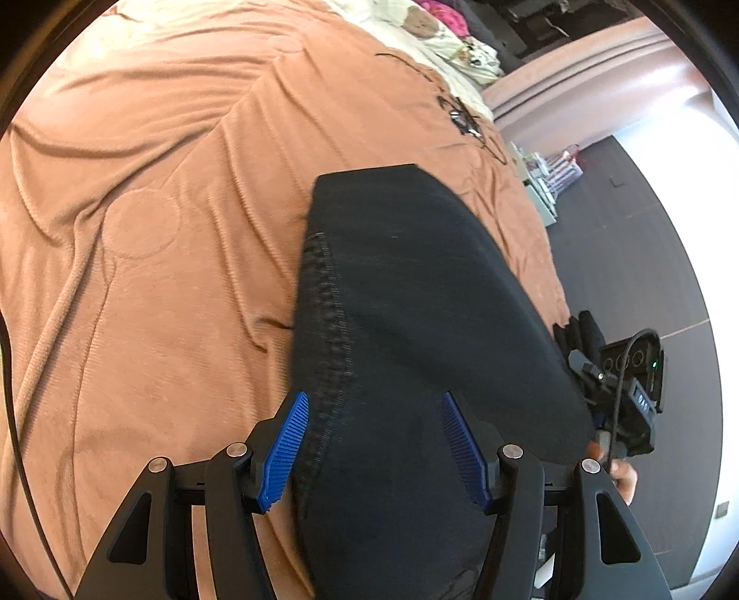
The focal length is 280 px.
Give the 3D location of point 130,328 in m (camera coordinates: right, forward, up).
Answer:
(-0.121, 0.104, -0.005)

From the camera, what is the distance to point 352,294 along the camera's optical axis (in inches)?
6.14

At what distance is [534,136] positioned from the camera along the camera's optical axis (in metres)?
1.16

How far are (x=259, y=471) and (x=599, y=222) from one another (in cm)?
182.1

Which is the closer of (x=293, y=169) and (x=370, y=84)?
(x=293, y=169)

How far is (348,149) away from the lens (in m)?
0.25

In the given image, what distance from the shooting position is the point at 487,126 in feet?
2.20

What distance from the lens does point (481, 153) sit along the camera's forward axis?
19.37 inches

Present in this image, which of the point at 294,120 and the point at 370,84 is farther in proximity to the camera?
the point at 370,84

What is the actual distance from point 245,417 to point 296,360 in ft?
0.14

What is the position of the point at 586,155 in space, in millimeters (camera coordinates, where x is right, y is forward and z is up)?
(1393, 1197, 1055)

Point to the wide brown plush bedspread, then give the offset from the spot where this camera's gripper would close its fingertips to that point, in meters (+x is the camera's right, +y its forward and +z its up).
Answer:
(162,231), offset (-0.121, -0.004, 0.085)

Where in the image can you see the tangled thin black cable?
(462, 118)

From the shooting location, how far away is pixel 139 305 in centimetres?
11.0

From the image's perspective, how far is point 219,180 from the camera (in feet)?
0.52

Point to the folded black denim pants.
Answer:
(416, 323)

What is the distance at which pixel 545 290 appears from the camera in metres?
0.54

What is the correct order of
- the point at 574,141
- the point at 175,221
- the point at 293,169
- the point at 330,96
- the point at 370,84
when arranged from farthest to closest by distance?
the point at 574,141
the point at 370,84
the point at 330,96
the point at 293,169
the point at 175,221

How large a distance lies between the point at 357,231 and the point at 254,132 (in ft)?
0.44

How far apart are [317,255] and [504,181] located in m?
0.54
